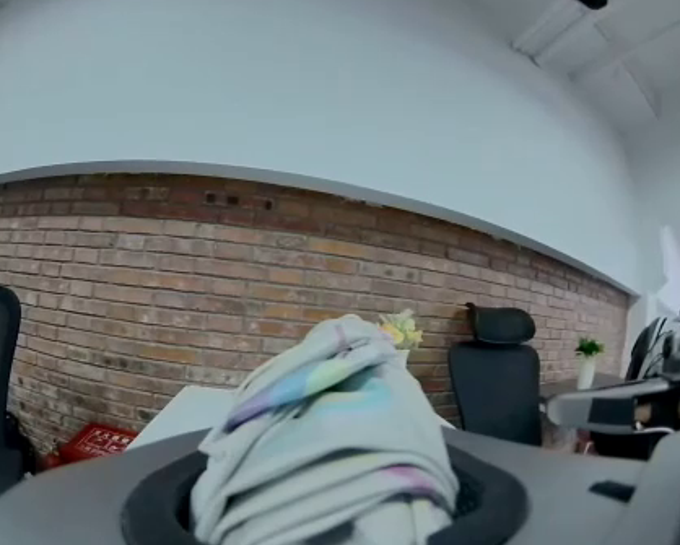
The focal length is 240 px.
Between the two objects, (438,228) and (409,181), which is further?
(438,228)

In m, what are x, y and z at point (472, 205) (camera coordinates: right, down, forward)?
(0.490, -0.254, 0.857)

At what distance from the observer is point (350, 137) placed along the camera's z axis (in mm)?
754

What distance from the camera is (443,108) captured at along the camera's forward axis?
866mm

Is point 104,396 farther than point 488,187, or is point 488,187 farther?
point 488,187

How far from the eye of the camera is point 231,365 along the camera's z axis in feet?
2.376

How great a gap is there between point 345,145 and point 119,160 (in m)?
0.709

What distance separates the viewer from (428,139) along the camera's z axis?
2.723 ft

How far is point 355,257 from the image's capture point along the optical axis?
866mm

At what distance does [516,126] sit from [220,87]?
1.273m

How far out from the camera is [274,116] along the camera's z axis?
69.9 centimetres

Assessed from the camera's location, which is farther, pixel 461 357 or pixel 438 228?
pixel 438 228

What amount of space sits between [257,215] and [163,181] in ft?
1.204

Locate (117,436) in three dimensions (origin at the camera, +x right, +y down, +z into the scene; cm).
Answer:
(-75.6, 54.1, 53.7)

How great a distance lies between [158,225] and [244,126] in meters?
0.430

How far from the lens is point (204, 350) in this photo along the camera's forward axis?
708 mm

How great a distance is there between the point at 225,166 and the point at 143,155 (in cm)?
26.4

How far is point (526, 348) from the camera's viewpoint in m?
0.897

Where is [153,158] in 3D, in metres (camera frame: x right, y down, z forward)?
(-0.546, -0.356, 0.600)

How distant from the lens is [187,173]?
693 millimetres

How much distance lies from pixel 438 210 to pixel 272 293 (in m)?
0.643
